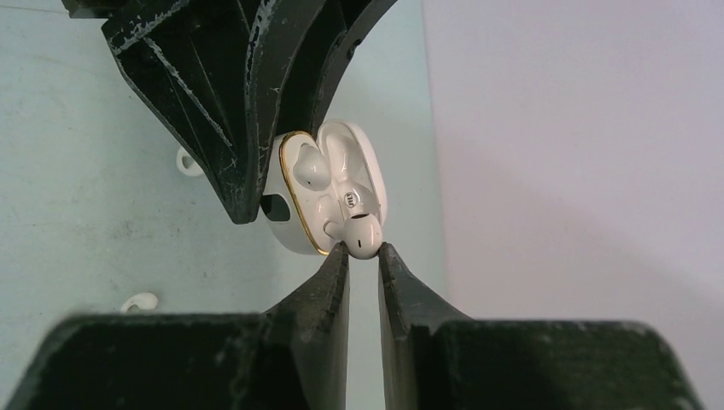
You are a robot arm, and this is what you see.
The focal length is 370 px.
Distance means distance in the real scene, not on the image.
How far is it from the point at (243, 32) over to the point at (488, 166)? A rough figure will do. Around 26 in, point to point.
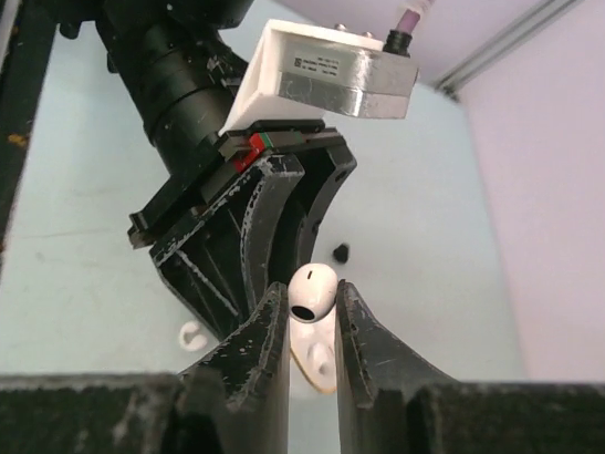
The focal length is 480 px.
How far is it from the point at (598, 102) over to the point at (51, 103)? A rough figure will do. Around 29 in, point to point.
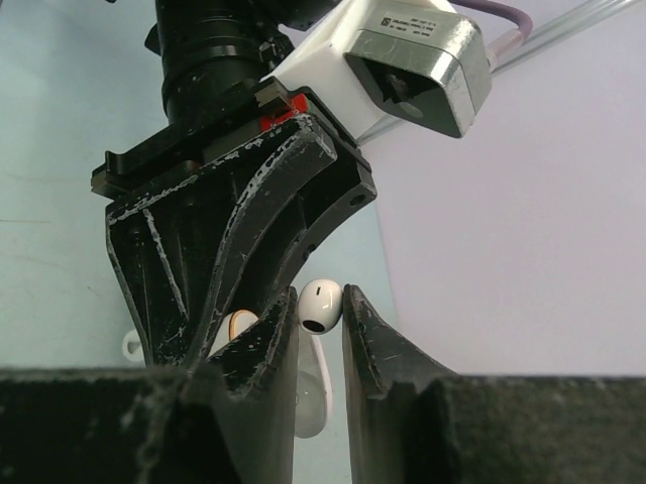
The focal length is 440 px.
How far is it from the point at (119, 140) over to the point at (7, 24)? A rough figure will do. Around 5 in, point to point.
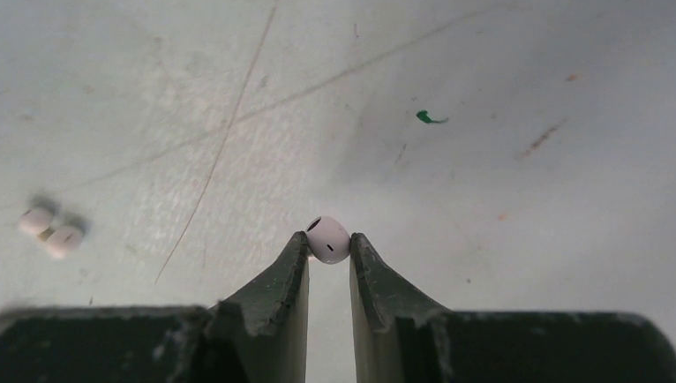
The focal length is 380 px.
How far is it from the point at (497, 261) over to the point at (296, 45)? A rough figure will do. Around 6 in, point to point.
